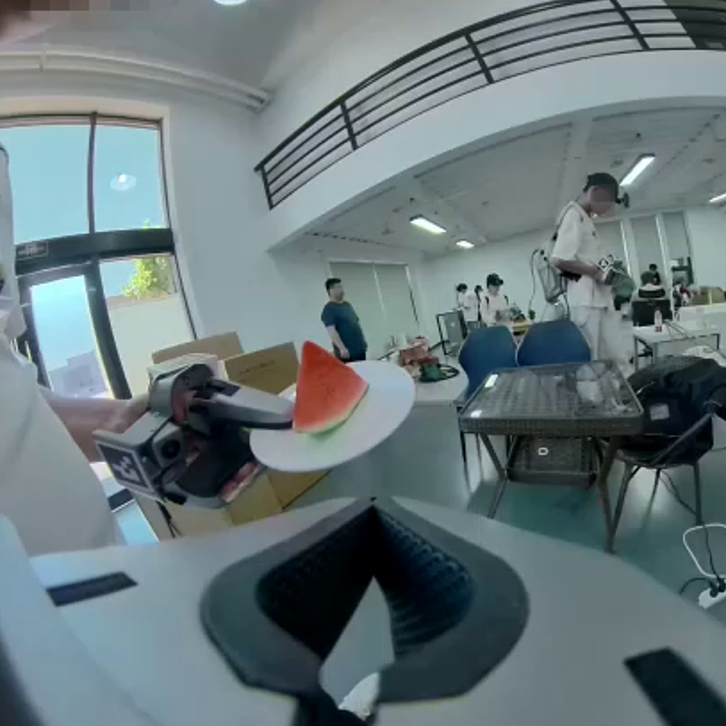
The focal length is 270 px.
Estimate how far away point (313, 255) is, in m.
4.004
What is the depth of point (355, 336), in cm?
322.6
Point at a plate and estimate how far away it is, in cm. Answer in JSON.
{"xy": [284, 450], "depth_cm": 19.7}
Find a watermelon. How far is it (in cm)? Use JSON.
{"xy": [329, 393], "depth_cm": 21.4}
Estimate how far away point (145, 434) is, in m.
0.171
